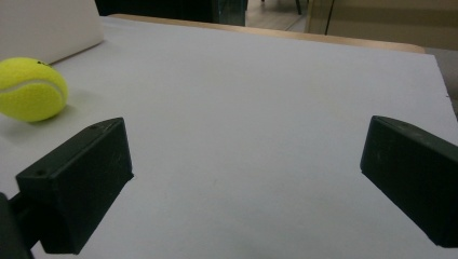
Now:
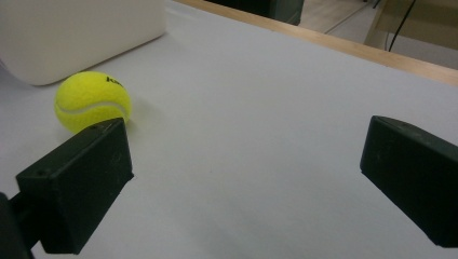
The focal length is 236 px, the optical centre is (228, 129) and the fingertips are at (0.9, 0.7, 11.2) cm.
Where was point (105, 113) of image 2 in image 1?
[37, 90]
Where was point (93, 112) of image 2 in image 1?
[26, 89]
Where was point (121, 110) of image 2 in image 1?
[56, 88]
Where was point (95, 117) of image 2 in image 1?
[28, 93]
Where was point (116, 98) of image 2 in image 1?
[48, 77]
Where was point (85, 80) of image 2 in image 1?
[15, 62]
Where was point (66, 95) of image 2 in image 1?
out of view
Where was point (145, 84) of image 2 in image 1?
[84, 79]
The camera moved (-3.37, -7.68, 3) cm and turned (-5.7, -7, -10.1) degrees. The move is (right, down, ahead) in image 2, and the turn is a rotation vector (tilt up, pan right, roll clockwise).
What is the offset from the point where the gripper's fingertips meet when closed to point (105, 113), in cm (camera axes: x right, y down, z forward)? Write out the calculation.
In image 1: (37, 90)
Lens distortion: small
Corrected for the turn = (37, 90) rotated by (5.7, 7, 10.1) degrees = (87, 41)
Parallax in y = 41 - 113 = -72 px
Pixels from centre = 41 - 129 = -88 px
Depth = (focal length * move down - pixels from centre * move ahead) / parallax = (236 * (-7.68) - (-88) * 3) / (-72) = (-1812.48 - (-264)) / (-72) = -1548.48 / (-72) = 21.5 cm
Right of the camera = (x - centre x) * depth / focal length = (105 - 228) * 21.5 / 236 = -11.2 cm
Down from the camera = (y - centre y) * depth / focal length = (113 - 129) * 21.5 / 236 = -1.5 cm
Offset = (right, down, depth) - fingertips = (-11.2, -1.5, 21.5) - (0.9, 0.7, 11.2) = (-12.1, -2.2, 10.3) cm
If I closed now, would that point be between the fingertips? no
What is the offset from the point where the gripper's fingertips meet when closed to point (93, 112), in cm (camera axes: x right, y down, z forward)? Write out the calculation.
In image 1: (26, 89)
Lens distortion: small
Corrected for the turn = (26, 89) rotated by (5.7, 7, 10.1) degrees = (78, 38)
Parallax in y = 38 - 112 = -74 px
Pixels from centre = 38 - 129 = -91 px
Depth = (focal length * move down - pixels from centre * move ahead) / parallax = (236 * (-7.68) - (-91) * 3) / (-74) = (-1812.48 - (-273)) / (-74) = -1539.48 / (-74) = 20.8 cm
Right of the camera = (x - centre x) * depth / focal length = (93 - 228) * 20.8 / 236 = -11.9 cm
Down from the camera = (y - centre y) * depth / focal length = (112 - 129) * 20.8 / 236 = -1.5 cm
Offset = (right, down, depth) - fingertips = (-11.9, -1.5, 20.8) - (0.9, 0.7, 11.2) = (-12.8, -2.2, 9.6) cm
If I closed now, would that point be between the fingertips? no
